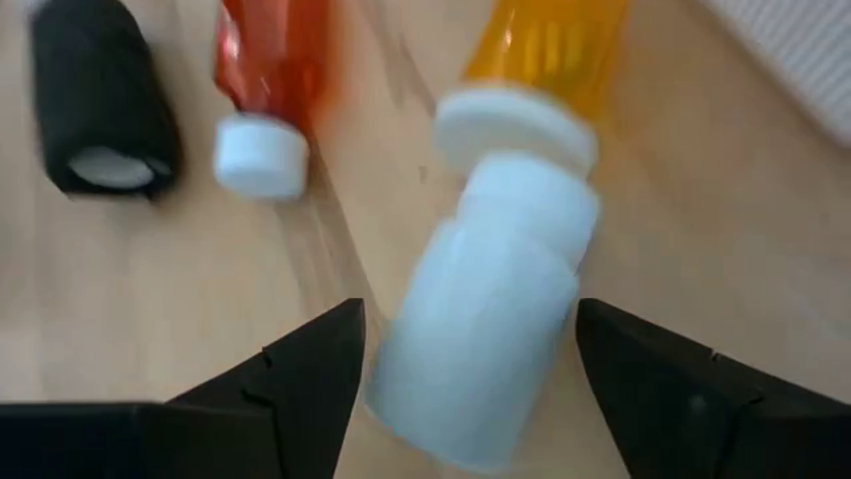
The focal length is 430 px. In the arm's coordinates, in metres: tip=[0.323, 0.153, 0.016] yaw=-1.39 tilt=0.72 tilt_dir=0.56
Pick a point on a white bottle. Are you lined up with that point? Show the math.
White bottle: pixel (468, 351)
Spot straight below the gripper: (468, 315)
Gap right in the picture ≈ 0.002 m
Gap up in the picture ≈ -0.010 m
Picture right, in the arm's axes = (cos(yaw), sin(yaw)) = (cos(-1.39), sin(-1.39)) = (0.180, -0.984)
Picture up, in the arm's axes = (-sin(yaw), cos(yaw)) = (0.984, 0.180)
Move = gap right * picture right + gap up * picture up = 0.002 * (0.180, -0.984) + (-0.010) * (0.984, 0.180) = (-0.009, -0.004) m
Goal = tip + move = (0.323, 0.153) + (-0.009, -0.004) = (0.314, 0.149) m
Distance to move = sqrt((-0.009)^2 + (-0.004)^2) = 0.010 m
Lined up (within 0.02 m)? 0.010 < 0.02, so yes
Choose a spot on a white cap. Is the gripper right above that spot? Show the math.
White cap: pixel (261, 151)
Spot straight below the gripper: (468, 315)
Gap right in the picture ≈ -0.067 m
Gap up in the picture ≈ 0.056 m
Picture right, in the arm's axes = (cos(yaw), sin(yaw)) = (cos(-1.39), sin(-1.39)) = (0.180, -0.984)
Picture up, in the arm's axes = (-sin(yaw), cos(yaw)) = (0.984, 0.180)
Move = gap right * picture right + gap up * picture up = -0.067 * (0.180, -0.984) + 0.056 * (0.984, 0.180) = (0.043, 0.076) m
Goal = tip + move = (0.323, 0.153) + (0.043, 0.076) = (0.366, 0.229) m
Distance to move = sqrt(0.043^2 + 0.076^2) = 0.087 m
Lined up (within 0.02 m)? 0.087 >= 0.02, so no
